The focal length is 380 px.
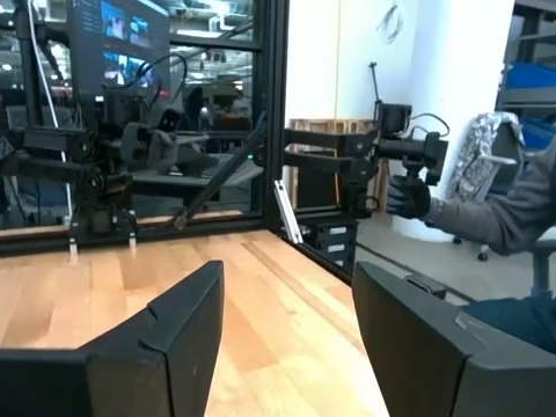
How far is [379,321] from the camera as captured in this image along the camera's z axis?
0.09 meters

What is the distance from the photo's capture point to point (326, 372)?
369mm

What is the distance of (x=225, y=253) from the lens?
0.61 meters

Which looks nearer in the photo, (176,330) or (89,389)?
(89,389)

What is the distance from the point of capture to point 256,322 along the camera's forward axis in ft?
1.41

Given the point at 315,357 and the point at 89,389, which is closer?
the point at 89,389

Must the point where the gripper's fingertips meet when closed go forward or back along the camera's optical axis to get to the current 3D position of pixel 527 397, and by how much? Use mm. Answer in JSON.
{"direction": "back", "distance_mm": 60}

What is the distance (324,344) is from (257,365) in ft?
0.29

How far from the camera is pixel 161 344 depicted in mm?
59

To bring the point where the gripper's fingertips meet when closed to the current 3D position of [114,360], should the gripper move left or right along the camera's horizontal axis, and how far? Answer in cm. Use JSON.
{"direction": "left", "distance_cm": 2.0}

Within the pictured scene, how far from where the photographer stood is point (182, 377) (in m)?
0.06

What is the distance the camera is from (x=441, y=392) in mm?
67

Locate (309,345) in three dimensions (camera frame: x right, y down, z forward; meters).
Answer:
(0.034, 0.148, 0.405)

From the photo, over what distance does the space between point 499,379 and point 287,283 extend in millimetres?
493

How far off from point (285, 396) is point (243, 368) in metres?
0.05

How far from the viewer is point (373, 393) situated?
1.156 feet

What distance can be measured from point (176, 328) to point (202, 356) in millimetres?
16

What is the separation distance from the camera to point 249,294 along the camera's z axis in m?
0.49

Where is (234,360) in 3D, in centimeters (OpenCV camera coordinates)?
(-4.3, 14.9, 36.2)

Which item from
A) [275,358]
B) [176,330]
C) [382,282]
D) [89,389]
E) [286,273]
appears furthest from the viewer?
[286,273]

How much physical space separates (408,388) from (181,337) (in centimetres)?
4.8

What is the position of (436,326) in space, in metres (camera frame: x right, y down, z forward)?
(0.029, 0.022, 0.070)

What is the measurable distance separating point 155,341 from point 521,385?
52 mm

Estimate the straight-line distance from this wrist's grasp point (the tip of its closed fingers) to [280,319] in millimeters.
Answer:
354

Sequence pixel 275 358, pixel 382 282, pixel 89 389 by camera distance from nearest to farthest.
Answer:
pixel 89 389
pixel 382 282
pixel 275 358

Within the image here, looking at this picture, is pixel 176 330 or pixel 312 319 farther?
pixel 312 319

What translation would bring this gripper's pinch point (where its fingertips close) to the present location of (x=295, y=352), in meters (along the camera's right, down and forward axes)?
(0.016, 0.130, 0.280)
